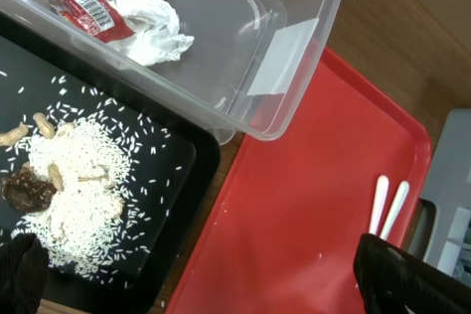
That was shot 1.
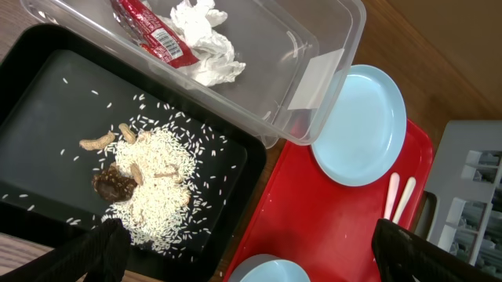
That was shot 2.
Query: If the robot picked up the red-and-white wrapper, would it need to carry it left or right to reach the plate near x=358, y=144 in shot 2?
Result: right
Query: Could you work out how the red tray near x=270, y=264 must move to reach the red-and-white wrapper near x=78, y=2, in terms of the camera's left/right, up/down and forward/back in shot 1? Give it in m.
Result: left by 0.178, then up by 0.257, then back by 0.138
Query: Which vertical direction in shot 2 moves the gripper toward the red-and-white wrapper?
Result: up
